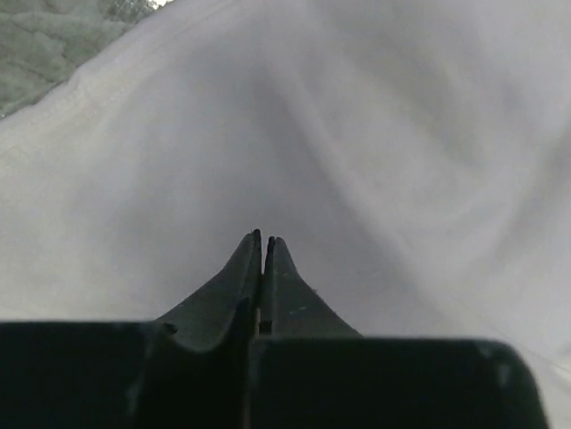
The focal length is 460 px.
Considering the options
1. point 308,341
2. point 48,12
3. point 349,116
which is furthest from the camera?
point 349,116

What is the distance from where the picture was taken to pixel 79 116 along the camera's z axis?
0.140 meters

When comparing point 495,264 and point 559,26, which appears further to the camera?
point 495,264

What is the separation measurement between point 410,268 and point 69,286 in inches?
4.93

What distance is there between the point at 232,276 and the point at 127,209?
0.207 feet

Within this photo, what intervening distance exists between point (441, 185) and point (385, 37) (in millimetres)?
57

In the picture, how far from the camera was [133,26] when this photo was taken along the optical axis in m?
0.133

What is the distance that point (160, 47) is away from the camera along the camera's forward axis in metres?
0.137

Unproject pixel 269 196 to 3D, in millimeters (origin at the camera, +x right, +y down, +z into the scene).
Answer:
(-6, -6, 159)

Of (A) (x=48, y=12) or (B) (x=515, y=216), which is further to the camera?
(B) (x=515, y=216)

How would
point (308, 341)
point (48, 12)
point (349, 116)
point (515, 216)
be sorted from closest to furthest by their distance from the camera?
point (308, 341) → point (48, 12) → point (349, 116) → point (515, 216)

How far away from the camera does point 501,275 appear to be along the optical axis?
187 millimetres

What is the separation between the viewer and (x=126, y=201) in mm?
152

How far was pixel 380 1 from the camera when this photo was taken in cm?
14.2

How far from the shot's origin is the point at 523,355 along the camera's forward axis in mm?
204

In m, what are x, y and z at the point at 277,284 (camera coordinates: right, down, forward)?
(-0.002, 0.015, 0.101)

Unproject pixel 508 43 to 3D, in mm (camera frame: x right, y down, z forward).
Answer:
(77, -59, 153)

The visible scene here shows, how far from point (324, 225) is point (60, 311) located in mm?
98

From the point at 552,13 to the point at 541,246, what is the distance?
0.089 meters

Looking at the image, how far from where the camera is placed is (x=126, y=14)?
0.132 metres

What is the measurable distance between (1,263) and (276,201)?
0.310 feet

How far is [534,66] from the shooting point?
0.516ft

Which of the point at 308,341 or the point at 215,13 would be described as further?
the point at 215,13
